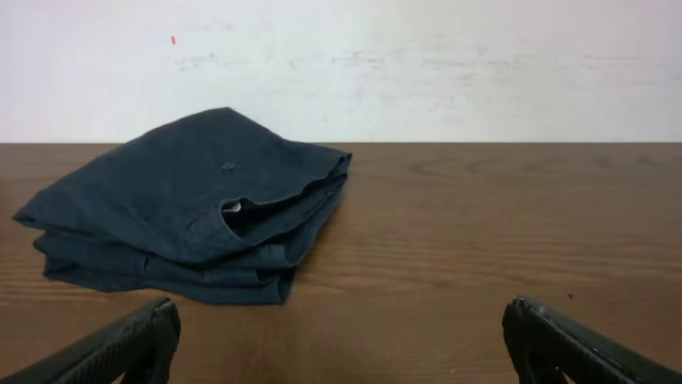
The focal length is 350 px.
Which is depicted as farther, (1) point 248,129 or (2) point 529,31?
(2) point 529,31

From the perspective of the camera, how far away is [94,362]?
6.4 cm

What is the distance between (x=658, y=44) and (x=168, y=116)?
0.815 metres

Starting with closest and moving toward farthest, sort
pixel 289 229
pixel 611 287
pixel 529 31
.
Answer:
pixel 289 229, pixel 611 287, pixel 529 31

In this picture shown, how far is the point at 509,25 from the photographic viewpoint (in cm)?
53.5

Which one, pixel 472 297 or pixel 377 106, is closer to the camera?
pixel 472 297

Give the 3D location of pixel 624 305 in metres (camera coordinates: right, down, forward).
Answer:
(0.263, 0.106, 0.320)

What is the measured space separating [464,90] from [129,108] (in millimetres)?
546

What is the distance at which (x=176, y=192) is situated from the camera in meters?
0.339

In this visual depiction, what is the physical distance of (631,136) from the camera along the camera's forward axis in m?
0.653

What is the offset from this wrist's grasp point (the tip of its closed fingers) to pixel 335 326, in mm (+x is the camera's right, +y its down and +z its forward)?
(-6, 79, 194)

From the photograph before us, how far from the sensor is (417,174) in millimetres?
524

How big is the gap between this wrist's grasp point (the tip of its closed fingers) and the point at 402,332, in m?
0.214

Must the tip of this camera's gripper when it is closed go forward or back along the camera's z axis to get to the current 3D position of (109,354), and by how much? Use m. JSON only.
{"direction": "back", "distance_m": 0.027}

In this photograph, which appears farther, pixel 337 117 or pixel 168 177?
pixel 337 117

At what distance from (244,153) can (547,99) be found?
1.720 feet

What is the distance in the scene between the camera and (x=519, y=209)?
0.454m

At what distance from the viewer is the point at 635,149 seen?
63.8 centimetres

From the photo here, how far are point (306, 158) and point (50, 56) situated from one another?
428 mm

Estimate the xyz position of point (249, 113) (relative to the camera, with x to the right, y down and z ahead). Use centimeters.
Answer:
(-15.4, -12.9, 56.7)

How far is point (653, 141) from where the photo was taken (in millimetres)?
667

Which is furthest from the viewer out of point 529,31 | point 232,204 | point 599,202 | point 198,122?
point 529,31

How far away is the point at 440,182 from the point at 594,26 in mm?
363

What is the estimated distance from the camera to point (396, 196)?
46.7 cm

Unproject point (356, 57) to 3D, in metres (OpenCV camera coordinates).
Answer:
(0.019, -0.211, 0.538)

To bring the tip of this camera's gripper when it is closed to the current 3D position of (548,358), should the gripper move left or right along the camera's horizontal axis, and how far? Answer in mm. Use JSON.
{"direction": "right", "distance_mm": 47}

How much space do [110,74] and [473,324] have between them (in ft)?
1.945
